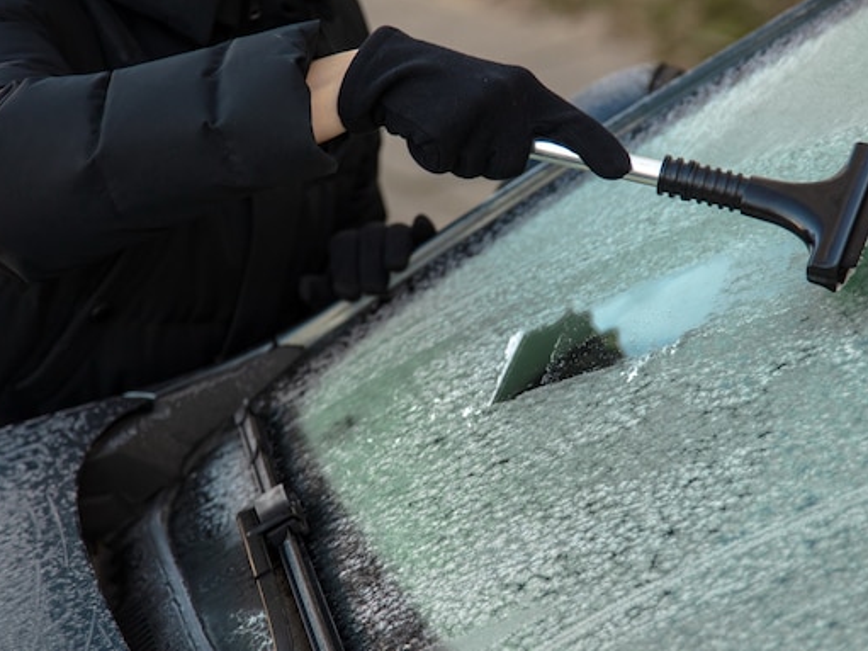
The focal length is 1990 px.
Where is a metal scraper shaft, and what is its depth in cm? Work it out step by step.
Location: (573, 160)
Edge pixels: (532, 150), (659, 174)
Apparent size = √((659 - 532)² + (174 - 150)²) = 129 px
Real size ≈ 8.0 cm
Distance = focal length × real size / apparent size = 1990 × 8.0 / 129 = 123.4 cm
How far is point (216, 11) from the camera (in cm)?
146.8
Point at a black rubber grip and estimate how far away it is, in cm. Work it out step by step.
Location: (702, 184)
Edge pixels: (661, 174), (744, 192)
Apparent size = √((744 - 661)² + (192 - 174)²) = 85 px
Real size ≈ 5.1 cm
Distance = focal length × real size / apparent size = 1990 × 5.1 / 85 = 119.4 cm
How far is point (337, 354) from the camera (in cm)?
139.6
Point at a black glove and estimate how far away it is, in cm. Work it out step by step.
Location: (464, 109)
Edge pixels: (345, 79), (627, 157)
Apparent size = √((627 - 345)² + (157 - 79)²) = 293 px
Real size ≈ 17.9 cm
Distance = focal length × real size / apparent size = 1990 × 17.9 / 293 = 121.6 cm
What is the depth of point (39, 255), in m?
1.278
